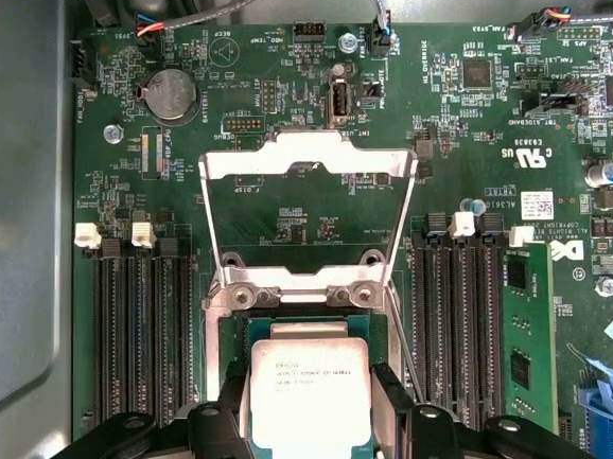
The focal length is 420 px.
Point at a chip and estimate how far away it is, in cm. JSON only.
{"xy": [476, 69], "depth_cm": 16.9}
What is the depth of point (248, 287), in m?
0.16
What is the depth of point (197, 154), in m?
0.17
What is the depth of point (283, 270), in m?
0.16
